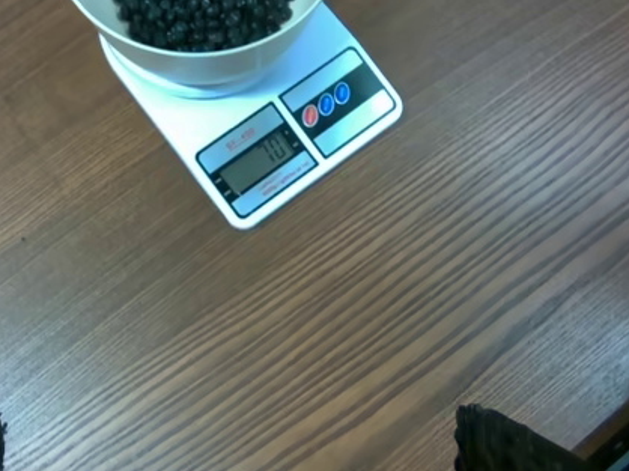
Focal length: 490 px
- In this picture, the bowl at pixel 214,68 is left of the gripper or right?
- Left, as far as I can tell.
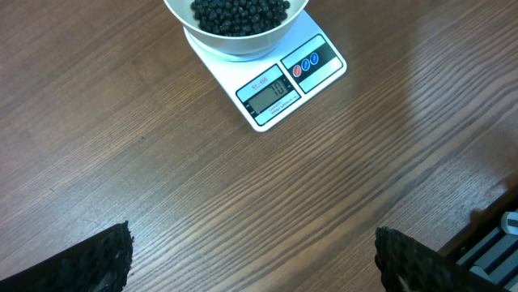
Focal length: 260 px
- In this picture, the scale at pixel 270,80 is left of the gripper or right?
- Right, as far as I can tell.
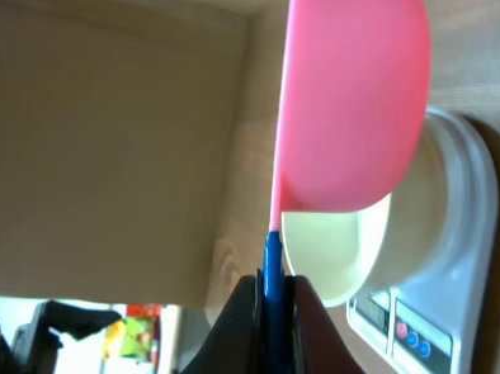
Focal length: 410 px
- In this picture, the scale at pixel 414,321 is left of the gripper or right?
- Right, as far as I can tell.
